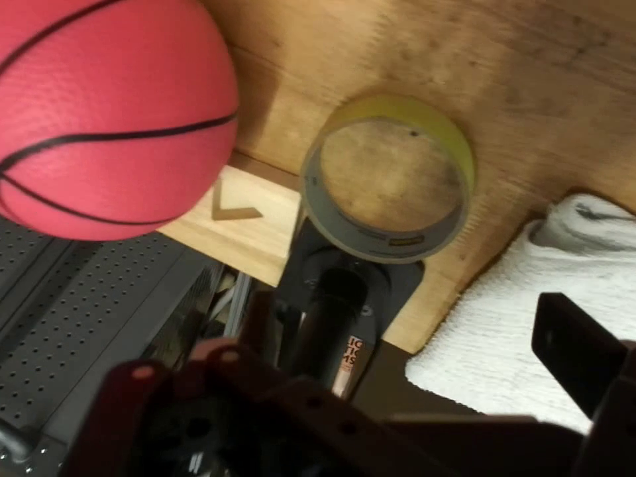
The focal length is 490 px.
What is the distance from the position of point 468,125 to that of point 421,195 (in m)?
0.04

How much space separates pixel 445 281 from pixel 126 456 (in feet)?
0.74

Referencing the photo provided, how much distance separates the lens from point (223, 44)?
20.2cm

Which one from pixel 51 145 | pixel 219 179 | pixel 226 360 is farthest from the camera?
pixel 219 179

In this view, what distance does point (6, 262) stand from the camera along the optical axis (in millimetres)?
867

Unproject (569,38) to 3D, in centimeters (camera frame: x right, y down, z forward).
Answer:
(9.7, -7.7, 18.8)

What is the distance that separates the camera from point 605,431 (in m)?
0.08

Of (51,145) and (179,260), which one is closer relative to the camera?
(51,145)

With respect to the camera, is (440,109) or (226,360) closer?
(226,360)

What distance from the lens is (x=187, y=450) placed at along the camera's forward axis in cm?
11.4

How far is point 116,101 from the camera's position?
160 millimetres

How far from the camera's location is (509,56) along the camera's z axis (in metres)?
0.20

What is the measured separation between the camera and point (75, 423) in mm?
747

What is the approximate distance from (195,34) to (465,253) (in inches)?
6.76

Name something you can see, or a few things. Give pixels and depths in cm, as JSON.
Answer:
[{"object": "white towel", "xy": [604, 292], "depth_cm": 23.8}, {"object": "yellow tape roll", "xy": [389, 179], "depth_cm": 25.1}]

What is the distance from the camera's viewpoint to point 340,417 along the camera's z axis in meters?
0.09

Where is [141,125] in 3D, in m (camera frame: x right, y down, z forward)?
(-0.060, -0.039, 0.166)

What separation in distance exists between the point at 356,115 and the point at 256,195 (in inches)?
3.22
